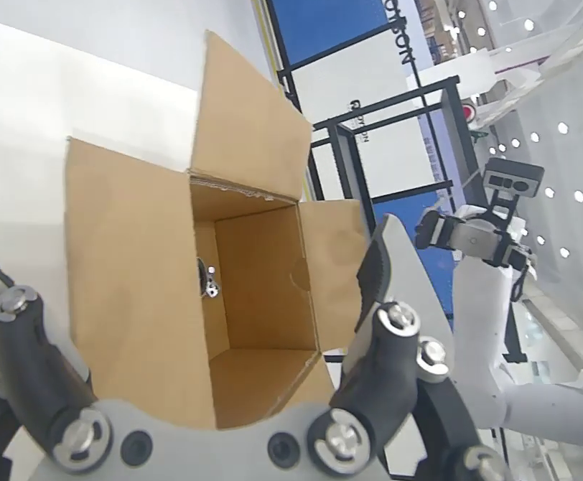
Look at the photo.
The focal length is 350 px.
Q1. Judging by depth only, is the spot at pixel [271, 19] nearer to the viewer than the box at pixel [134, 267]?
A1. No.

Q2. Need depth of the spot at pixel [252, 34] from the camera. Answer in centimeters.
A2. Depth: 282.6 cm.

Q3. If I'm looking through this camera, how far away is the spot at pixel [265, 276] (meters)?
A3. The depth is 0.570 m.

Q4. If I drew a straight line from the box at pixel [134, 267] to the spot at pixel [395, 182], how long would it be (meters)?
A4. ~3.215 m

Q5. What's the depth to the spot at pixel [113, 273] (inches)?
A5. Approximately 7.1 in.

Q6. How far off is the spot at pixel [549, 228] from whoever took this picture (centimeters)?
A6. That's 587.3 cm.

